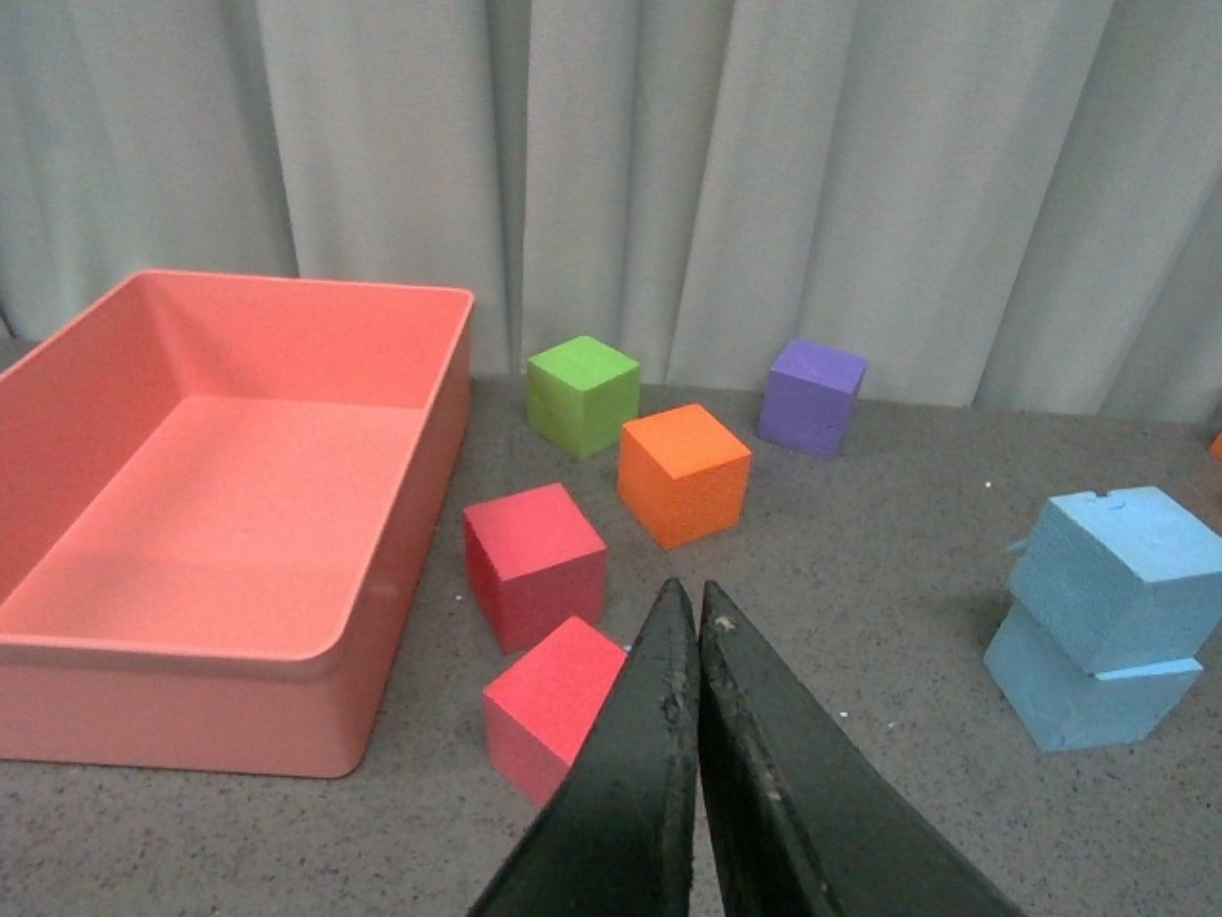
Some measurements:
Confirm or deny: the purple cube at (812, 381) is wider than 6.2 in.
no

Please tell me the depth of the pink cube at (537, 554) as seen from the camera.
394 mm

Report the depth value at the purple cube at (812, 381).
552 mm

